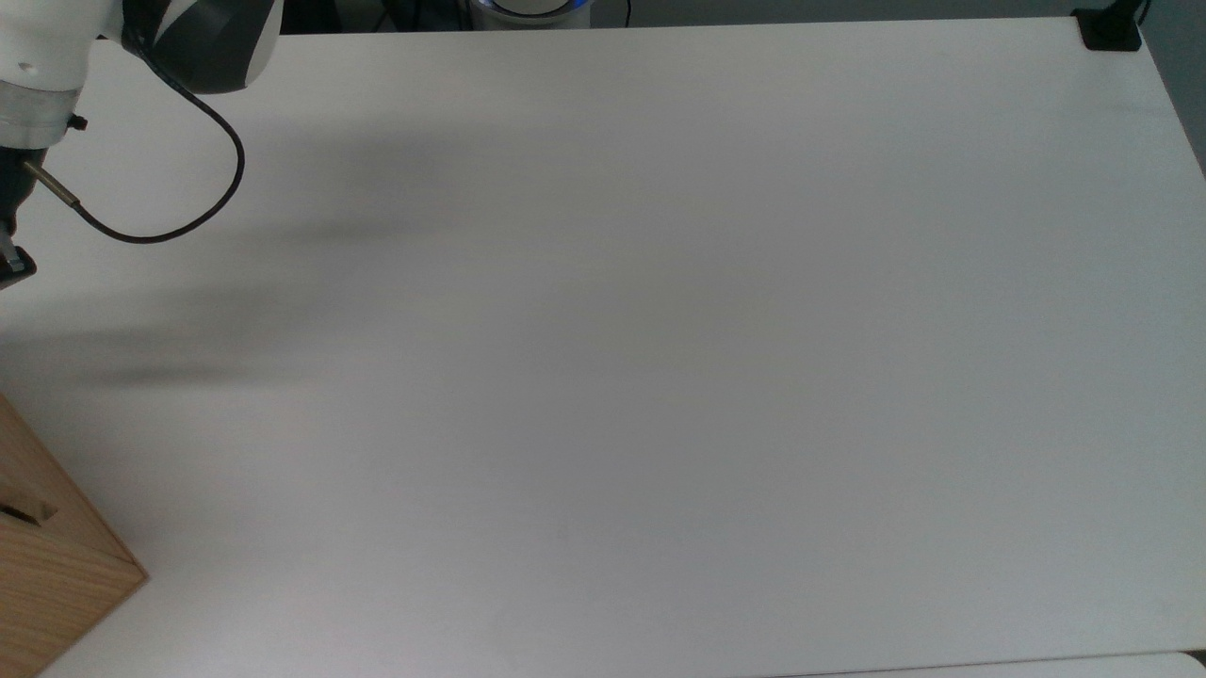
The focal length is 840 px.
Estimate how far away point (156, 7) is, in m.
0.565
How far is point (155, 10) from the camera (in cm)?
56.6
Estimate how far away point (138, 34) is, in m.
0.576
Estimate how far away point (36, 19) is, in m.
0.491
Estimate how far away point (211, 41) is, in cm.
57.8
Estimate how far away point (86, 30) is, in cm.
51.6
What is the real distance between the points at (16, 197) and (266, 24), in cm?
20.7
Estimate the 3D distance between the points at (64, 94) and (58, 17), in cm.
5.9
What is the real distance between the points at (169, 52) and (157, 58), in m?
0.015
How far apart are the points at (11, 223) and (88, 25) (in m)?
0.165
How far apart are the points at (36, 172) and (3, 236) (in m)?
0.052
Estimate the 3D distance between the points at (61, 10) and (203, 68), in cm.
10.1
